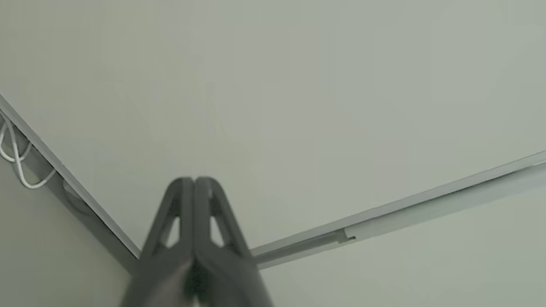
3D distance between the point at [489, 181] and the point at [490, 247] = 7.3 in.
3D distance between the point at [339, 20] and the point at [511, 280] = 29.8 in.
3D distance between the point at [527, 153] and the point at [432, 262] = 12.0 in.
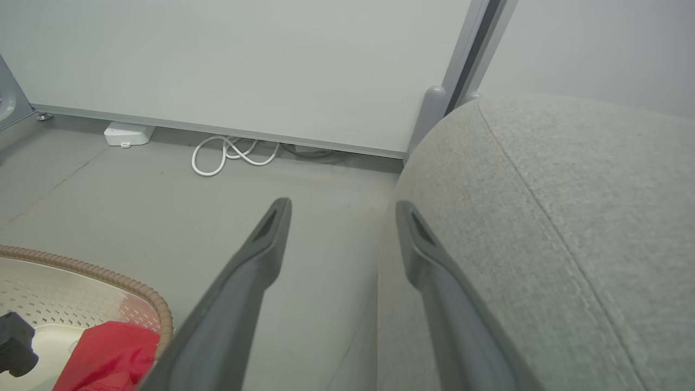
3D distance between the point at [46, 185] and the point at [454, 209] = 31.0 in.
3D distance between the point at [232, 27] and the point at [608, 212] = 22.9 in.
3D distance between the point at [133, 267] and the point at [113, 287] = 8.3 in.
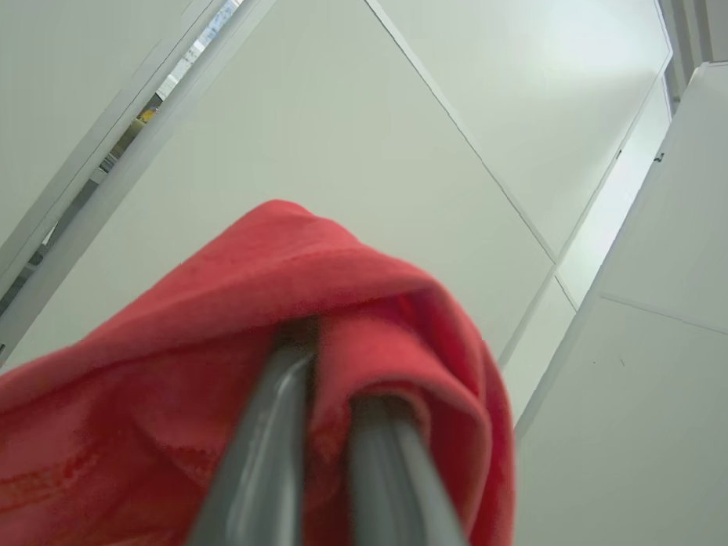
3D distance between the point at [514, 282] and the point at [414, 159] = 19.9 in.
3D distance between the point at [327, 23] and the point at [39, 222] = 20.1 in.
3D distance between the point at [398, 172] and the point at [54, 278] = 23.7 in.
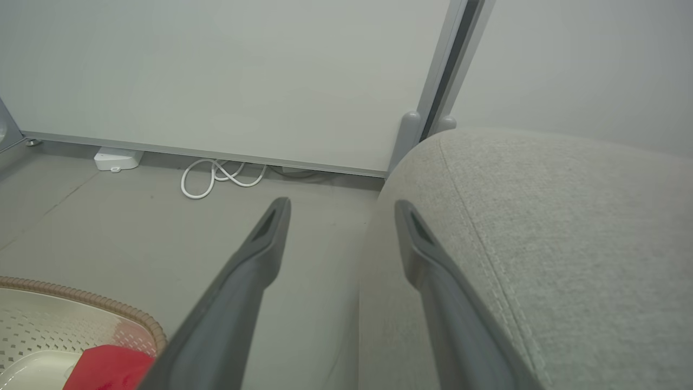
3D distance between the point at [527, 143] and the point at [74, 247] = 29.5 in.
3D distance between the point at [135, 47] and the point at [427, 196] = 24.3 in.
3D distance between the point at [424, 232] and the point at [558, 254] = 4.2 in.
